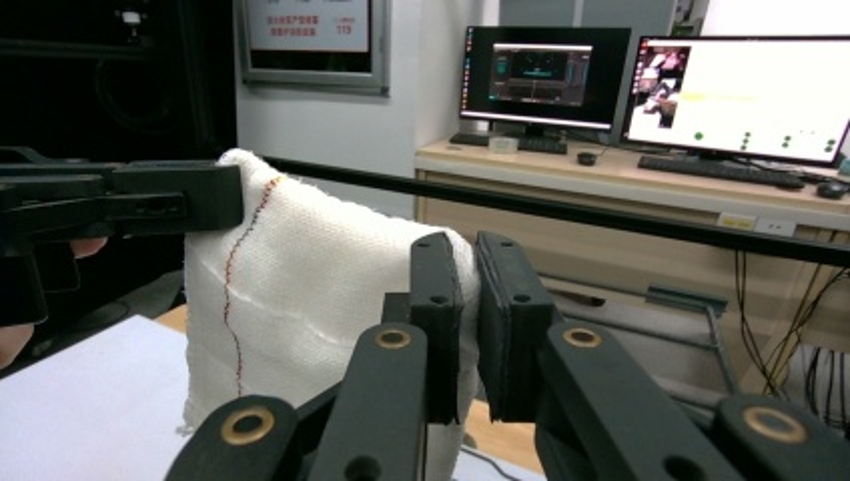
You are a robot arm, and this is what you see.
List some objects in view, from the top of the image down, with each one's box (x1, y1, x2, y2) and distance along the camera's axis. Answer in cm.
framed wall sign: [237, 0, 391, 94], 151.0 cm
computer monitor: [459, 26, 629, 134], 167.6 cm
computer monitor: [621, 36, 850, 166], 130.9 cm
black keyboard: [449, 132, 567, 154], 161.3 cm
black computer mouse: [577, 152, 597, 166], 141.0 cm
black keyboard: [638, 156, 804, 188], 140.4 cm
black computer mouse: [816, 180, 848, 200], 115.2 cm
white power socket: [754, 218, 796, 236], 116.6 cm
white paper sheet: [0, 317, 188, 481], 52.5 cm

